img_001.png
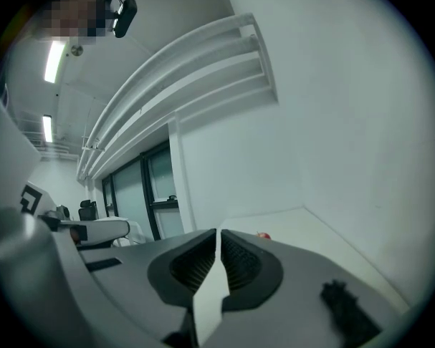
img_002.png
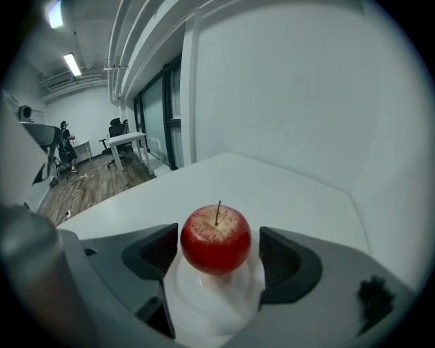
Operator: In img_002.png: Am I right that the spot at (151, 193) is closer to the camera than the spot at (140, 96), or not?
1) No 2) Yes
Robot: 2
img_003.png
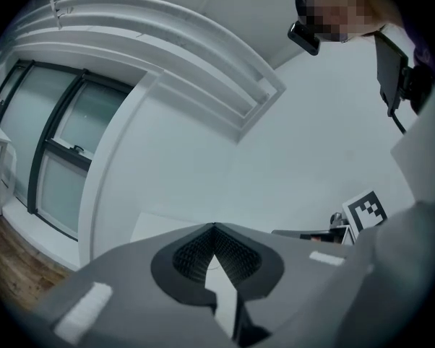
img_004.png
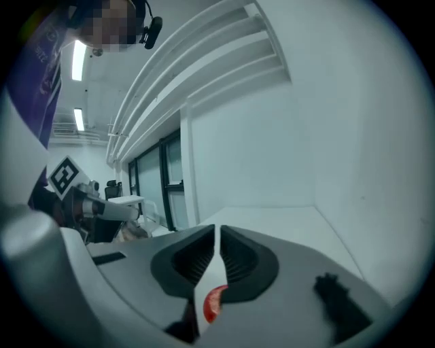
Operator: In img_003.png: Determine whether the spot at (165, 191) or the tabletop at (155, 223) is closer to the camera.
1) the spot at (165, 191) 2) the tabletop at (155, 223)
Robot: 2
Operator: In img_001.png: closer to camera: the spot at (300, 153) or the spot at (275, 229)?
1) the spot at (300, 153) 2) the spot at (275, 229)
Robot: 2
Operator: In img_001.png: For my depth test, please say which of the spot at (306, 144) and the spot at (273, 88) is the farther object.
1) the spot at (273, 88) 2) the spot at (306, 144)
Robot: 1
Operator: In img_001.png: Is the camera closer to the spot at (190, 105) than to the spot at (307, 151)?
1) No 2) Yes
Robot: 1
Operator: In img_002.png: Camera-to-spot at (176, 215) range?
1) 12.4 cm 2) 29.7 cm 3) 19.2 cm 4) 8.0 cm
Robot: 3
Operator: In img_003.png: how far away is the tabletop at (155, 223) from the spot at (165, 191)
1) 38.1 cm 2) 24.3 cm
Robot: 2
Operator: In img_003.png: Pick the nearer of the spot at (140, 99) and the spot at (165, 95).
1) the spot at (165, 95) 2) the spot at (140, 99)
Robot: 2
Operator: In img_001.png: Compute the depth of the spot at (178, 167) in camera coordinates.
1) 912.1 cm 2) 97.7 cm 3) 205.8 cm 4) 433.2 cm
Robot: 2
